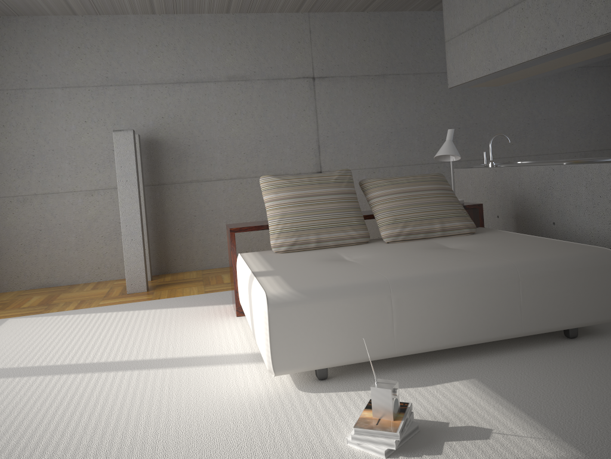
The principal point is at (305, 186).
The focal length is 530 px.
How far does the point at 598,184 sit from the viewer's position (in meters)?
4.07

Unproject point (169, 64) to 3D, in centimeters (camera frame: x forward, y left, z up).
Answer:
(642, 165, 149)

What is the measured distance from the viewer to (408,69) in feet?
23.2

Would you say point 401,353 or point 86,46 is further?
point 86,46

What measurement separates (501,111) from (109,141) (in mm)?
5227

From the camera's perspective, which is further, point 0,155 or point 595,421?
point 0,155

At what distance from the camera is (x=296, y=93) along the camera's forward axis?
6761mm

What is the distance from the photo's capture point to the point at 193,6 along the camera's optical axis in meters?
6.18

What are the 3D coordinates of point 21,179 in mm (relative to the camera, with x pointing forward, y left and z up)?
(6082, 3278, 88)

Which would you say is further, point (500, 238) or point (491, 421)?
point (500, 238)

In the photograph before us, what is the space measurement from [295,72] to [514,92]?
3.16 m

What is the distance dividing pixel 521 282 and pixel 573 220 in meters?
1.73

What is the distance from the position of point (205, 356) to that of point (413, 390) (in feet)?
4.56

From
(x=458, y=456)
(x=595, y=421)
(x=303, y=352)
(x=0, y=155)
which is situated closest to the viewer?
(x=458, y=456)

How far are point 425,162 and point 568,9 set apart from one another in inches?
124

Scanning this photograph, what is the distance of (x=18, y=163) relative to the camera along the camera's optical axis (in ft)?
19.9

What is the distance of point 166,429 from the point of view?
242 centimetres

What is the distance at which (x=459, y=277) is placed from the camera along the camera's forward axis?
293cm

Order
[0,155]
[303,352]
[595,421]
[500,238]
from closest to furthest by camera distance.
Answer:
[595,421] < [303,352] < [500,238] < [0,155]

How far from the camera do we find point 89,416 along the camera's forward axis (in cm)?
262

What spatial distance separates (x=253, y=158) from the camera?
665cm

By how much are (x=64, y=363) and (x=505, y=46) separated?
460 centimetres

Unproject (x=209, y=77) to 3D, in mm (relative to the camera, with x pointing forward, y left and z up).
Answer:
(6522, 1184, 1356)
